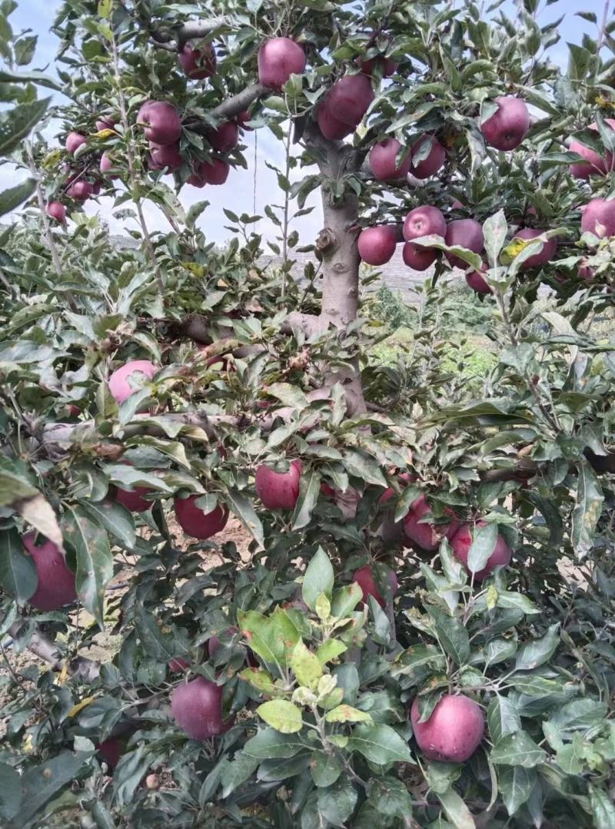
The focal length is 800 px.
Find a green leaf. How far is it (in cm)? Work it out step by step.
Location: (90, 559)
Endpoints: (79, 506), (103, 627)
Apparent size = sqrt((103 - 79)^2 + (627 - 506)^2) = 123 px
Physical size ≈ 10.2 cm
Depth = focal length * physical size / apparent size = 800 * 10.2 / 123 = 66.3 cm
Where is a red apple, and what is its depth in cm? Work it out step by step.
Location: (50, 575)
Endpoints: (34, 532), (59, 608)
Apparent size = sqrt((59 - 34)^2 + (608 - 532)^2) = 80 px
Physical size ≈ 7.5 cm
Depth = focal length * physical size / apparent size = 800 * 7.5 / 80 = 75.0 cm
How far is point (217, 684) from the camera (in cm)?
96.8
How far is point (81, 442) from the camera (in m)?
0.696
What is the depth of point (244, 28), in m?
1.084
